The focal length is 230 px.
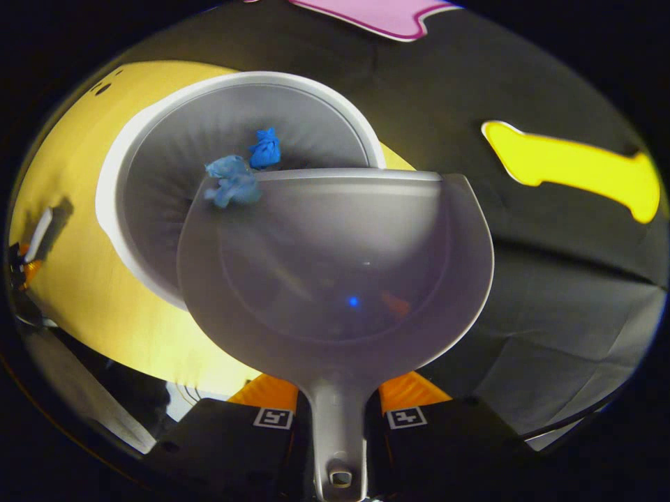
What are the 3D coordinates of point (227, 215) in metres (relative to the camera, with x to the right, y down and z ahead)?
(-0.086, -0.033, 0.163)

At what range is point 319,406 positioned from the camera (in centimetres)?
7.9

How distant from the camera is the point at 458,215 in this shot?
150 mm

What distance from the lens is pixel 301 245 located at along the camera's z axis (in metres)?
0.164

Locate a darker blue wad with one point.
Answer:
(265, 148)

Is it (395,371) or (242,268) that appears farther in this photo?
(242,268)

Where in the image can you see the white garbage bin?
(166, 153)

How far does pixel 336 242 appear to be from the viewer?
16.3 cm

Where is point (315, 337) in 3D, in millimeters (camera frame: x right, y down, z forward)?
(-13, 67, 144)

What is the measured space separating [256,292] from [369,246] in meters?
0.092

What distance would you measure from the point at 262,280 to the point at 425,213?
13.7cm

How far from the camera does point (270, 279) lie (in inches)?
6.24

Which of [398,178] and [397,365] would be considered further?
[398,178]

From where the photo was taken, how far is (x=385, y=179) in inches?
6.28

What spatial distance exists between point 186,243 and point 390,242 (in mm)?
145

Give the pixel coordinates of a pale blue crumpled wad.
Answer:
(230, 183)

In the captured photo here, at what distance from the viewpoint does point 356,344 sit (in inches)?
5.46

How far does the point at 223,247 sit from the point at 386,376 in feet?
0.496

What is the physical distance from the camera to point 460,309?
0.119 metres
